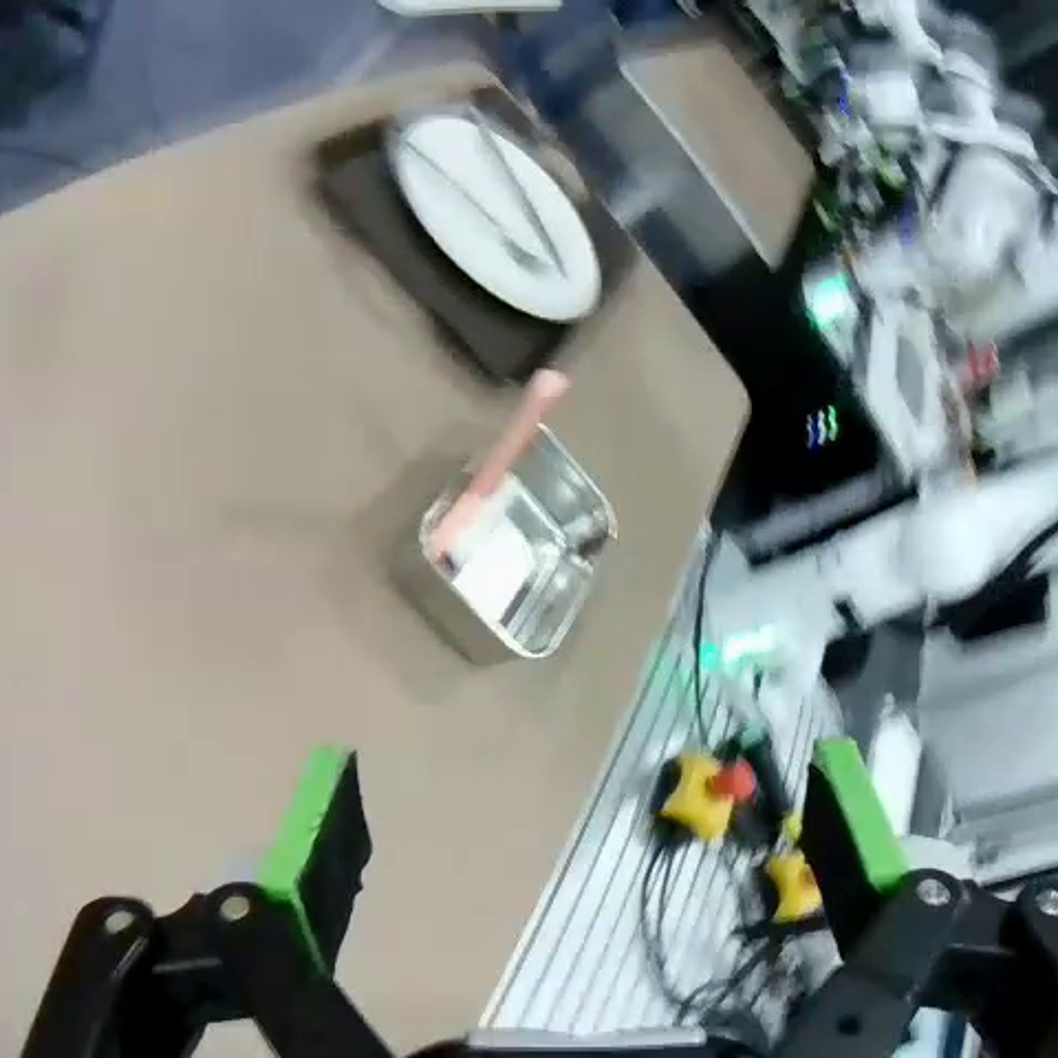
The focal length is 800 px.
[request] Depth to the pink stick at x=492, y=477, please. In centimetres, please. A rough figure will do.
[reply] 54
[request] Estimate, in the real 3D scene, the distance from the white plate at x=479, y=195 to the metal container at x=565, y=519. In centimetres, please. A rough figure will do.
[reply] 36
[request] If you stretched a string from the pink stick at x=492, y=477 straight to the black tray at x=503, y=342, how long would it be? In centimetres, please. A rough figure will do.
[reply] 23
